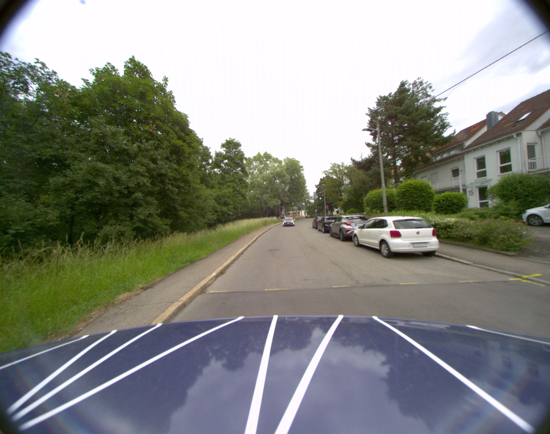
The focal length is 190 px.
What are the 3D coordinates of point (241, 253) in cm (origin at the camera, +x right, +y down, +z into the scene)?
(-156, 158, 873)

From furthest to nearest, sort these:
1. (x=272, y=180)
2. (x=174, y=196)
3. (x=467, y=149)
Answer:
(x=272, y=180)
(x=467, y=149)
(x=174, y=196)

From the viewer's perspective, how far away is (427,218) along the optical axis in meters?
6.19

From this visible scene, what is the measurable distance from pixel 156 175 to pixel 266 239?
26.2 feet

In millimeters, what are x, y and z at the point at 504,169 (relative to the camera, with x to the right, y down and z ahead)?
(14029, -3086, 11888)

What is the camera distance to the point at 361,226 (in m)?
8.86

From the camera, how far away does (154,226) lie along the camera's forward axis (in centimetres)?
922

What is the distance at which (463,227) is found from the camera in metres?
6.89

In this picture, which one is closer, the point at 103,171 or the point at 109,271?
the point at 109,271

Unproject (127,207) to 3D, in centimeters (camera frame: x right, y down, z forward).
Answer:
(-647, -50, 843)

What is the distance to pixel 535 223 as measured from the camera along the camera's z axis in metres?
6.34

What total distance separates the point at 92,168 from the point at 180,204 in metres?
4.80

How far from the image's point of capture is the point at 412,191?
42.9 feet

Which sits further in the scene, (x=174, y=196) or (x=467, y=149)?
(x=467, y=149)

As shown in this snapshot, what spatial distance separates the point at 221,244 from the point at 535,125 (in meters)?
25.4

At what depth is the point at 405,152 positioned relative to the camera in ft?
81.5

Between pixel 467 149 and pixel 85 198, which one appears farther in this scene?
pixel 467 149

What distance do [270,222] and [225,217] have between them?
8.79m

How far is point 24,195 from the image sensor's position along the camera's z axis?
6623 millimetres

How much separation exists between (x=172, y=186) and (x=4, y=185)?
518 cm

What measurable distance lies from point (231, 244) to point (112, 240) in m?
6.08

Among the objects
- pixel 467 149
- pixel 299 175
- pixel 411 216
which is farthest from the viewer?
pixel 299 175

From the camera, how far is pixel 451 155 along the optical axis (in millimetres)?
22042
